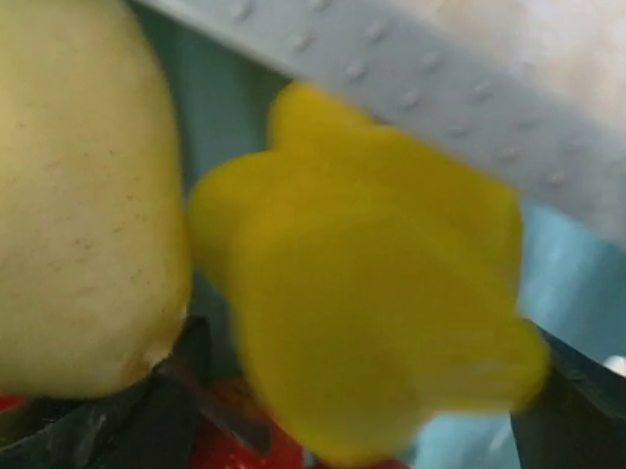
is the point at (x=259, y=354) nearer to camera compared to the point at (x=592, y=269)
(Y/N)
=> Y.
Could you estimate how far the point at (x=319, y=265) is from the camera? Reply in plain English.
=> Looks like 100mm.
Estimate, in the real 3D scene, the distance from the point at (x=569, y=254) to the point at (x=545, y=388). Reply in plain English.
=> Around 58mm.
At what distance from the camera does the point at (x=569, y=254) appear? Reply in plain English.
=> 156mm, roughly.
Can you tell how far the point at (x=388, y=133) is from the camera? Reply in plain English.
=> It's 100mm away.
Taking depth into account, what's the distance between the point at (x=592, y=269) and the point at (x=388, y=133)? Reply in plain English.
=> Approximately 87mm.
